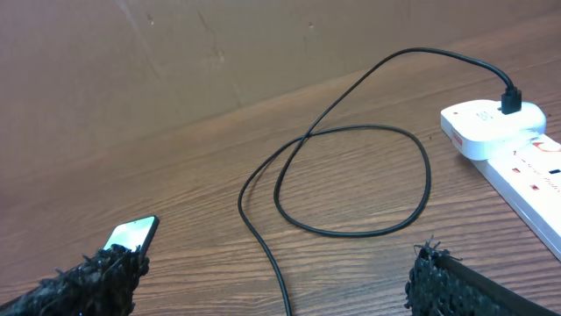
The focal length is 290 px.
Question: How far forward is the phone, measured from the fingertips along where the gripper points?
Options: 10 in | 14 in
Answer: 10 in

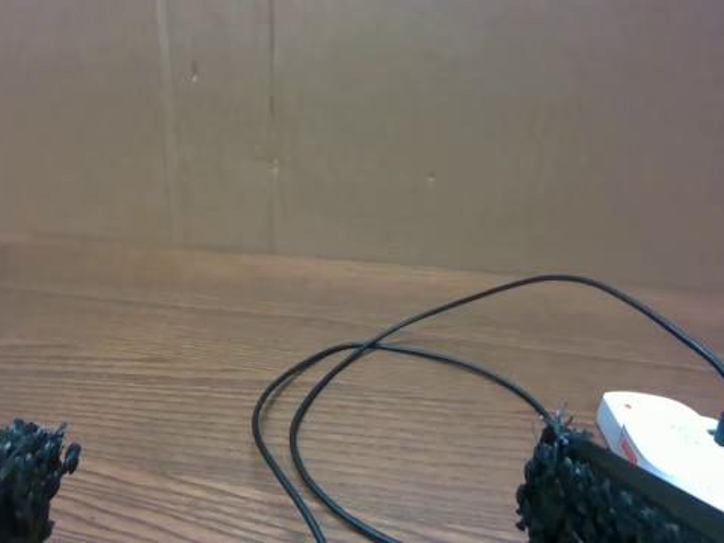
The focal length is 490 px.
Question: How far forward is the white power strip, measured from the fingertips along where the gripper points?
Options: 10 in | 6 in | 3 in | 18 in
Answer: 6 in

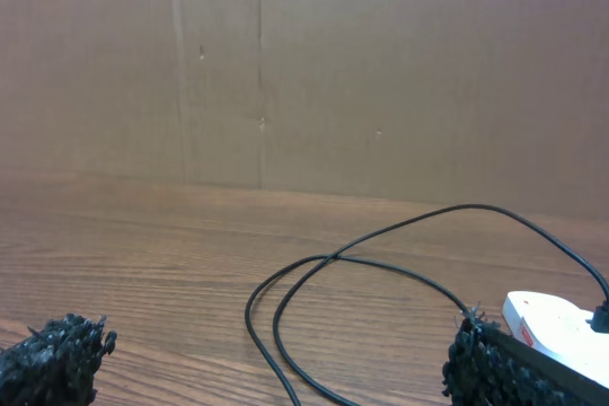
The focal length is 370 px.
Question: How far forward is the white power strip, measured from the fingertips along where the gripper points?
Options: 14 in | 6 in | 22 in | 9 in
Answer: 6 in

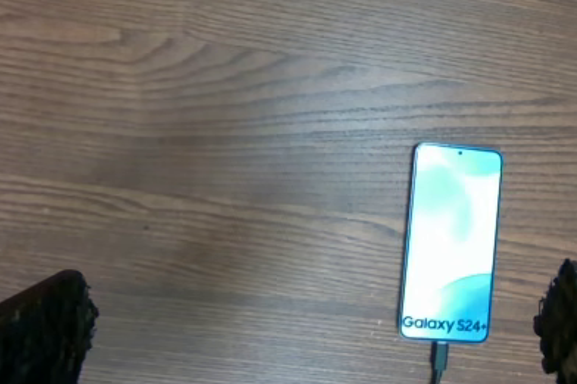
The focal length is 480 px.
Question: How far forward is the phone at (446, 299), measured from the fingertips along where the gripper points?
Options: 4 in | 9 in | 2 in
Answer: 9 in

